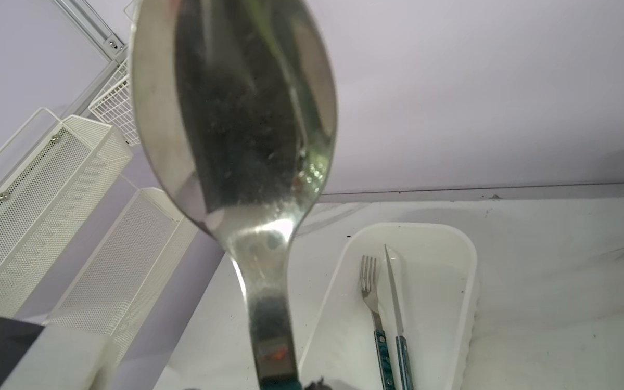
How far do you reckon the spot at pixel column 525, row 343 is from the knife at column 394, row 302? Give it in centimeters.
Around 13.9 cm.
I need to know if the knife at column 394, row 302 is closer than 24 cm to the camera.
no
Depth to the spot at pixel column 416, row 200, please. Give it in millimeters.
Roughly 598 mm.
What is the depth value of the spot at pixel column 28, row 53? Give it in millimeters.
About 503 mm.
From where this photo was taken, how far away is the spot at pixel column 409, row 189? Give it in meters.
0.618 m.
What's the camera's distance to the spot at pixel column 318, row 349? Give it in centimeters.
44.9 cm, roughly.
